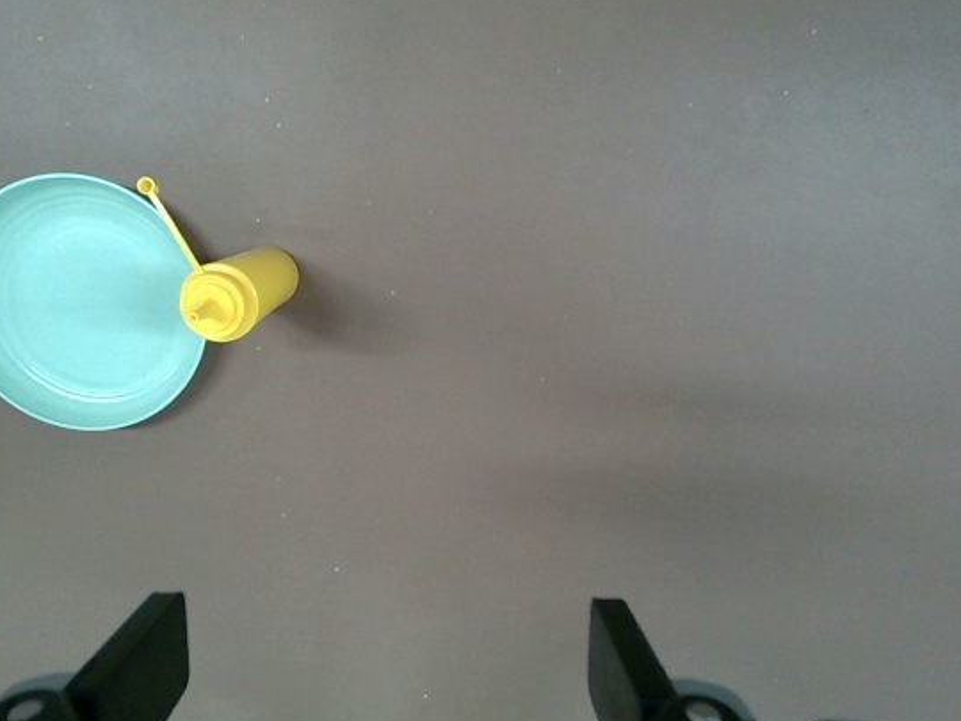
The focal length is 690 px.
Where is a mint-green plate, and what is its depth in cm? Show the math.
Pixel: (66, 275)
Opposite edges: (46, 174), (97, 429)
Span in the image = sqrt((97 - 46)^2 + (429 - 174)^2) = 260 px
Actual span ≈ 19.8 cm
Depth = focal length * actual span / span in the image = 690 * 19.8 / 260 = 52.5 cm
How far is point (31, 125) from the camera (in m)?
0.517
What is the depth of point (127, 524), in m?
0.594
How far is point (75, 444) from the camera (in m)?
0.576
